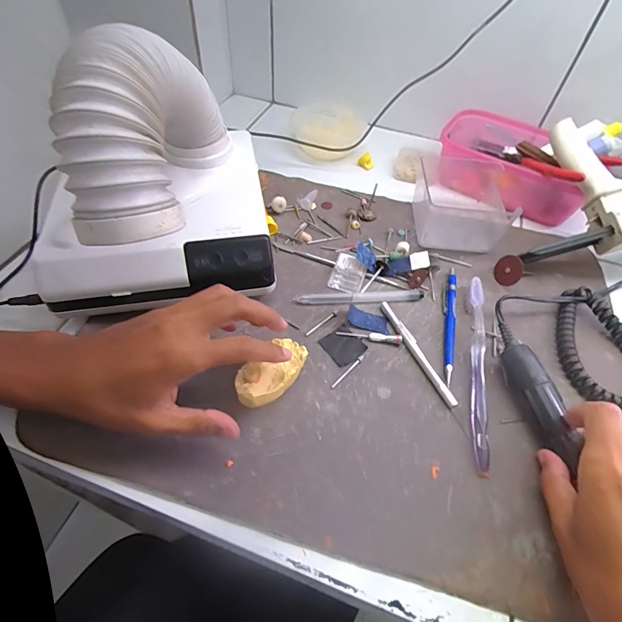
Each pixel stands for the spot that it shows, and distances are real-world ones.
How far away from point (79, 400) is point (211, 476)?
104mm

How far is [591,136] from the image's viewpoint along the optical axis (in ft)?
1.522

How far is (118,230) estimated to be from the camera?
0.695 ft

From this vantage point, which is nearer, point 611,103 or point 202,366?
point 202,366

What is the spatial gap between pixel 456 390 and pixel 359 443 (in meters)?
0.097

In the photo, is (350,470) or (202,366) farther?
(350,470)

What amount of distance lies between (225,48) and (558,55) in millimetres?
462

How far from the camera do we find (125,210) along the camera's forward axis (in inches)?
8.32

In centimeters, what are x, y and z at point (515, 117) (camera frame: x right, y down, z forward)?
(28.0, -26.4, 52.7)

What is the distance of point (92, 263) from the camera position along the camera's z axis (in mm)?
308

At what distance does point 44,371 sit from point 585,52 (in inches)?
25.38

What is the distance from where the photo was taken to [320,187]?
49.2cm

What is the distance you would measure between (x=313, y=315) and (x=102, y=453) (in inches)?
8.05

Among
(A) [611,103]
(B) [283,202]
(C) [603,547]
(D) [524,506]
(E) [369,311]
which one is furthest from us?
(A) [611,103]

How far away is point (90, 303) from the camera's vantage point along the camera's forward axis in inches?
12.80

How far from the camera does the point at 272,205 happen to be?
45.0 centimetres

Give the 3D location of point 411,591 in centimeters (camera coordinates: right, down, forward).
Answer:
(6.4, 17.9, 24.5)

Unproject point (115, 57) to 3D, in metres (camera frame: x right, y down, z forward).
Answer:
(-0.106, -0.137, 0.208)

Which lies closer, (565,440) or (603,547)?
(603,547)

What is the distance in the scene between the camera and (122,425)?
0.256m

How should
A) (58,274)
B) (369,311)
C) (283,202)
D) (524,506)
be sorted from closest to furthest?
(524,506)
(58,274)
(369,311)
(283,202)

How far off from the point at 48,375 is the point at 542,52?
1.973 feet

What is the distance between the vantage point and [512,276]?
15.77 inches
